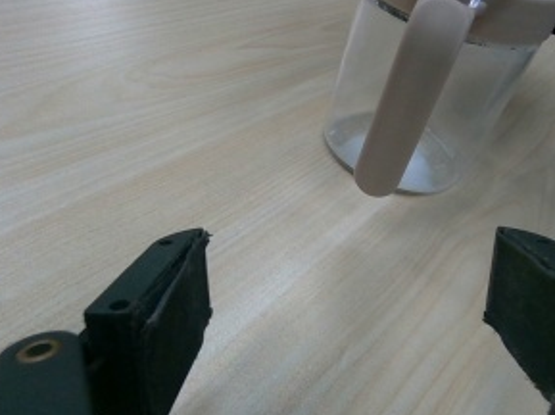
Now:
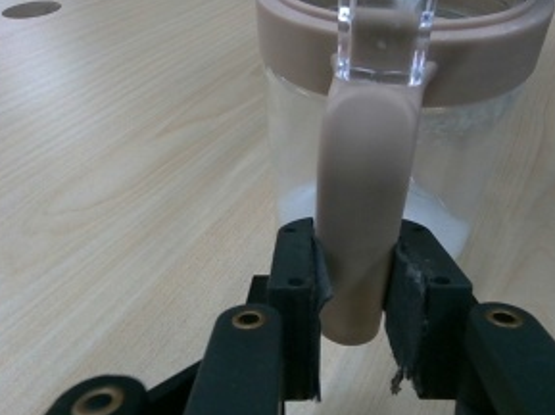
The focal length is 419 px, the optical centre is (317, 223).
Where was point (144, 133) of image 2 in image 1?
[229, 42]
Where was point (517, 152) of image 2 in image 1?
[520, 142]
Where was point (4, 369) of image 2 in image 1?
[110, 153]
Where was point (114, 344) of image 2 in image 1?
[189, 162]
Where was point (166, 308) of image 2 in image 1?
[230, 153]
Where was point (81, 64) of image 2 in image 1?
out of view
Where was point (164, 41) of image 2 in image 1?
out of view
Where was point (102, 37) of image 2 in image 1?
out of view
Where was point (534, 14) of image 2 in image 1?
out of view
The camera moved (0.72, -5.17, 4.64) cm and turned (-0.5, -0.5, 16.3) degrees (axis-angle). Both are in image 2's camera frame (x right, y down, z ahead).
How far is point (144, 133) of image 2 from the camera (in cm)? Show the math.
Match in image 1: (229, 42)
Lens distortion: small
With the camera's turn undone = (229, 42) rotated by (0.5, 0.5, -16.3) degrees = (185, 70)
Parallax in y = 70 - 133 = -63 px
Pixels from centre = 70 - 223 = -153 px
Depth = (focal length * move down - pixels from centre * move ahead) / parallax = (419 * (-5.17) - (-153) * 4.64) / (-63) = (-2166.23 - (-709.92)) / (-63) = -1456.31 / (-63) = 23.1 cm
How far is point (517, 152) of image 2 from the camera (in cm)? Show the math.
Match in image 1: (520, 142)
Lens distortion: small
With the camera's turn undone = (520, 142) rotated by (0.5, 0.5, -16.3) degrees = (493, 83)
Parallax in y = 83 - 152 = -69 px
Pixels from centre = 83 - 223 = -140 px
Depth = (focal length * move down - pixels from centre * move ahead) / parallax = (419 * (-5.17) - (-140) * 4.64) / (-69) = (-2166.23 - (-649.6)) / (-69) = -1516.63 / (-69) = 22.0 cm
